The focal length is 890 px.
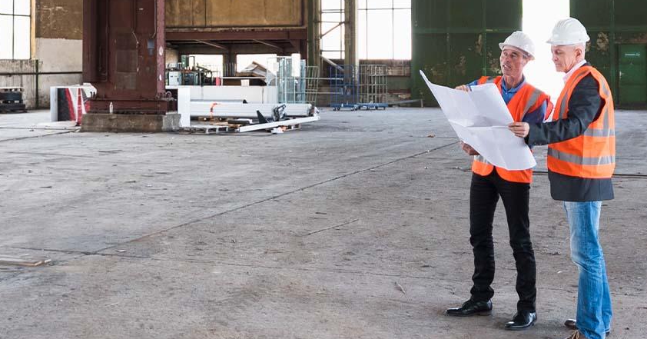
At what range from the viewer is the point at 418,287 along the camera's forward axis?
6.08m

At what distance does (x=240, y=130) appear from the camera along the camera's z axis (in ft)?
69.8

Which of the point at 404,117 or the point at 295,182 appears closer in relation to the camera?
the point at 295,182

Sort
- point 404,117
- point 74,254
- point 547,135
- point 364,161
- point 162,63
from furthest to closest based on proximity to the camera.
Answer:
1. point 404,117
2. point 162,63
3. point 364,161
4. point 74,254
5. point 547,135

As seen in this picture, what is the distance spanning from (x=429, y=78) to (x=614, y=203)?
26.1 meters

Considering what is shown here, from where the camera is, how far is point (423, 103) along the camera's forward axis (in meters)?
36.8

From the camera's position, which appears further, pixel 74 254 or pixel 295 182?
pixel 295 182

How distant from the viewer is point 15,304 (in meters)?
5.54

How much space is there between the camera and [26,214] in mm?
9236

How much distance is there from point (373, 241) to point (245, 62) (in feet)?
106

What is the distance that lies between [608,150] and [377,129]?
1803cm

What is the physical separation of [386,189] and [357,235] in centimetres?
327

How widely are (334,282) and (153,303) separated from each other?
1.31 meters

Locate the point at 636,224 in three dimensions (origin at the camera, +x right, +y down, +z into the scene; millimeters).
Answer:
(3027, 534, 8632)

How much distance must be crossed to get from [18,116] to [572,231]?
2710cm

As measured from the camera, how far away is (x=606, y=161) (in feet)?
15.2

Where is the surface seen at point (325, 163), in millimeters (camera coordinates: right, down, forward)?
(31, -100, 14409)

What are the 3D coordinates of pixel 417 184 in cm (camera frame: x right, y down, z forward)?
(125, 20, 1176)

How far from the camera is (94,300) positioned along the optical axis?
18.6 ft

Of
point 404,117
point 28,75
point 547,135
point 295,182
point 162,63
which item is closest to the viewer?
point 547,135

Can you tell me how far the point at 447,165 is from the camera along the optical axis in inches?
554

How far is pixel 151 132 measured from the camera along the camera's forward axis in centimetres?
2164

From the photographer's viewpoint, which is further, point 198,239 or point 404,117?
point 404,117
